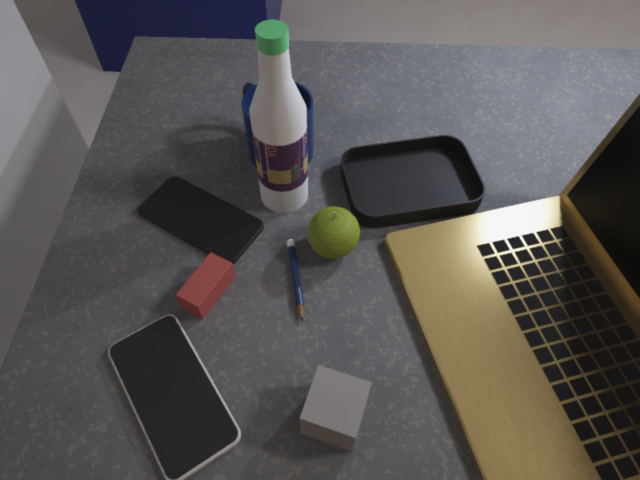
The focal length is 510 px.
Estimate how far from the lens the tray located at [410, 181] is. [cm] About 66.0 cm.
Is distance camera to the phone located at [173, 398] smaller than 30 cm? no
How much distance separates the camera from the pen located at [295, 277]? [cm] 57.0 cm.
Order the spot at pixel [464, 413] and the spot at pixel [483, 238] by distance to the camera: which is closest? The closer one is the spot at pixel [464, 413].
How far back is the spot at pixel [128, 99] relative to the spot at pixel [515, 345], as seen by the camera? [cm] Approximately 22.9 cm.
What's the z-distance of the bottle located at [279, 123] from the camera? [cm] 51.6 cm.
